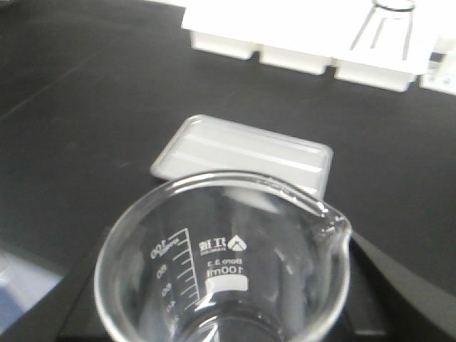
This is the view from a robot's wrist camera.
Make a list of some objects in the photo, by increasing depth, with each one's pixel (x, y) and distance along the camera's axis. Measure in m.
- clear plastic tray: [202, 143]; 0.551 m
- white plastic container: [222, 27]; 0.718 m
- white plastic container: [297, 35]; 0.789 m
- white plastic container: [379, 46]; 0.793 m

